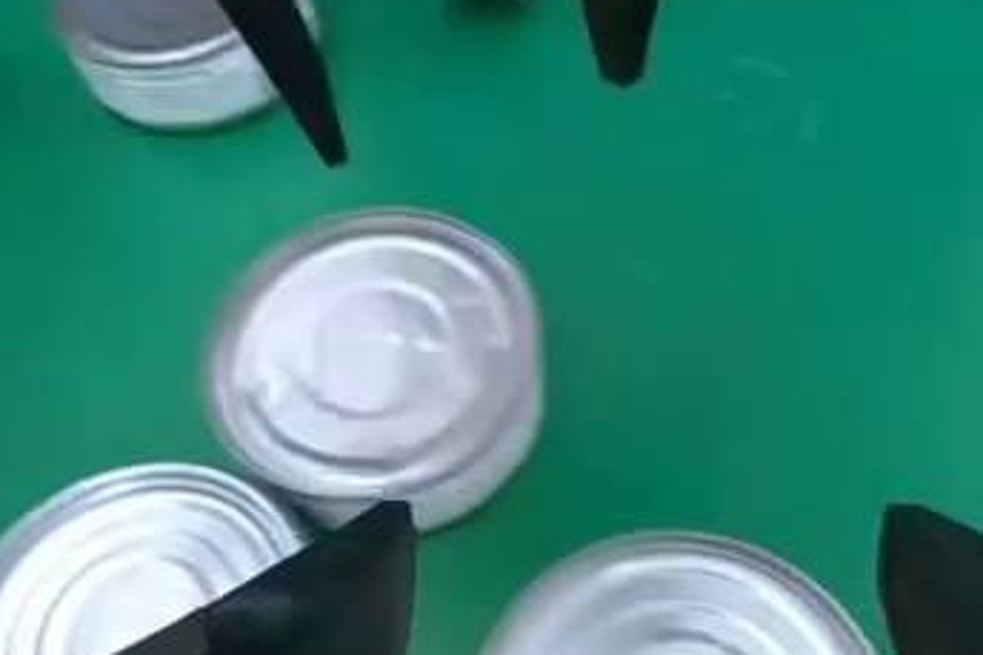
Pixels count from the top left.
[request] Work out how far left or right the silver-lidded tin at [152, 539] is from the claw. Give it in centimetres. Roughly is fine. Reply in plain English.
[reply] The lateral offset of the silver-lidded tin at [152, 539] from the gripper fingertips is 10 cm left.
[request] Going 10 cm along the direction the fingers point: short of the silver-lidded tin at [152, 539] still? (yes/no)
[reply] No
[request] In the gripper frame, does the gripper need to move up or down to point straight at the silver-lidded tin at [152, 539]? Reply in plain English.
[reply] In gripper coordinates, pointing straight at the silver-lidded tin at [152, 539] requires the gripper to move down.
